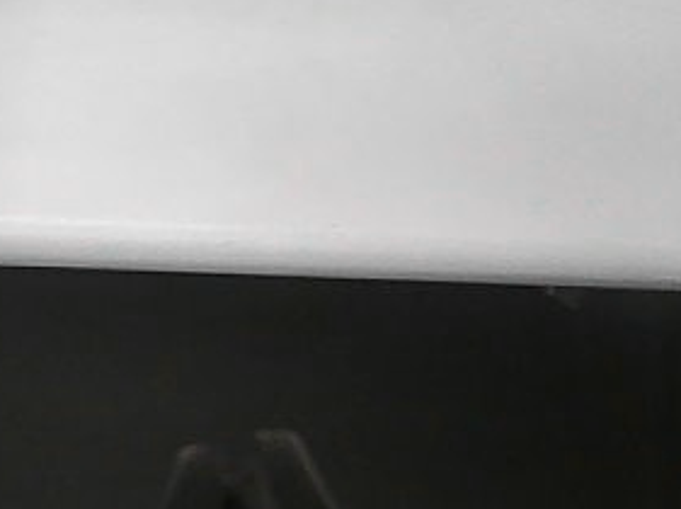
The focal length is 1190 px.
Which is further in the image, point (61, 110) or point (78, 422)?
point (78, 422)

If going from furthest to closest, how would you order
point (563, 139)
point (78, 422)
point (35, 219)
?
point (78, 422) → point (563, 139) → point (35, 219)

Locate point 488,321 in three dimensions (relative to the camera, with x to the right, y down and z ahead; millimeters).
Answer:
(143, 64, 1186)

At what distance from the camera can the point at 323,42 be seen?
416 millimetres

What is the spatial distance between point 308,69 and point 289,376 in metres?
0.756

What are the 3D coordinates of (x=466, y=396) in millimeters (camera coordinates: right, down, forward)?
(118, 134, 1153)

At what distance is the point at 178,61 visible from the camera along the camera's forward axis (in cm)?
40.6

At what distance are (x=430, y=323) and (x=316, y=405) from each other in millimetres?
140

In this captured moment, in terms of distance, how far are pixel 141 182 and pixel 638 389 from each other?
876mm

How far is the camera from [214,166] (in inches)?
15.39

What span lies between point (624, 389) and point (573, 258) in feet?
2.674

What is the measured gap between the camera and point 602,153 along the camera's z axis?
0.410 m

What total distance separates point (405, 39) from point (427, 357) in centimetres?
76.7

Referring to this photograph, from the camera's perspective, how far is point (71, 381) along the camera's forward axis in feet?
3.668

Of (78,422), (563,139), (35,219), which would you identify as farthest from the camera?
(78,422)

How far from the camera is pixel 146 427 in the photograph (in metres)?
1.112

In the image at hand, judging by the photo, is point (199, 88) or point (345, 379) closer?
point (199, 88)

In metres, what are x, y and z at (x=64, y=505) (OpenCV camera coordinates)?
(-0.251, 0.228, 1.076)

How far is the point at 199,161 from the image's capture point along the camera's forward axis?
0.391m

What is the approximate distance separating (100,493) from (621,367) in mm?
509

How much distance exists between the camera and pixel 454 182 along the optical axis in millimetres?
398

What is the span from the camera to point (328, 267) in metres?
0.387
